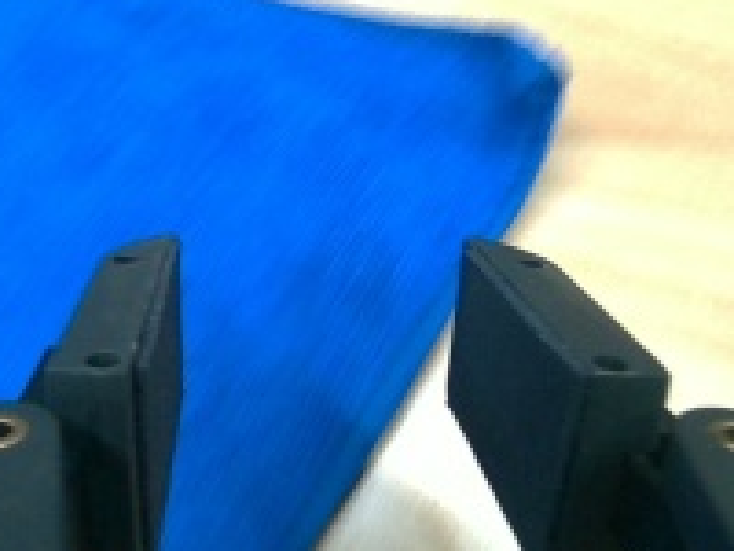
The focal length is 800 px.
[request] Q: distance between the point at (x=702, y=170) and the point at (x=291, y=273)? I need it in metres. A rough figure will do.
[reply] 0.08m
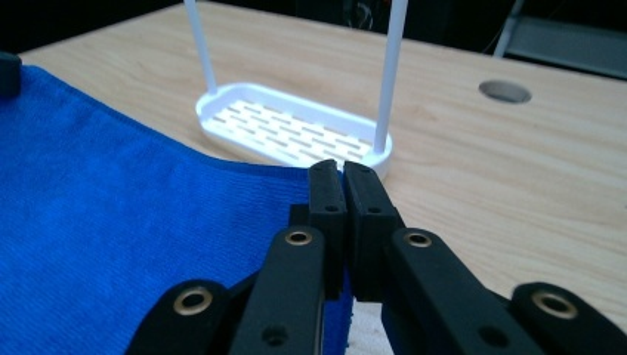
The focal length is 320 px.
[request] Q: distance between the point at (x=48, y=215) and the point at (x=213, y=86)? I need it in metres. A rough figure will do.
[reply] 0.15m
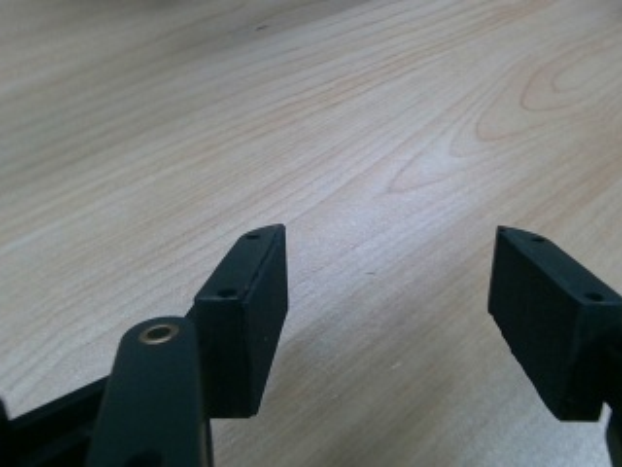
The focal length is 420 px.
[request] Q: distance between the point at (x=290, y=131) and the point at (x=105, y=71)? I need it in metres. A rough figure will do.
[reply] 0.08m
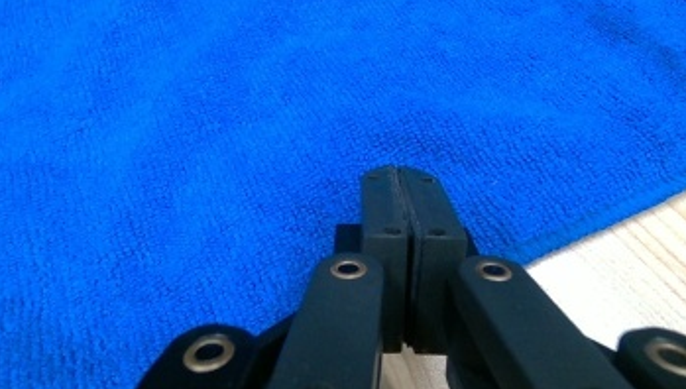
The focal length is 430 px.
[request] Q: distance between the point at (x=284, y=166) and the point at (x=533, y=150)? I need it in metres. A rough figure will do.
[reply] 0.07m
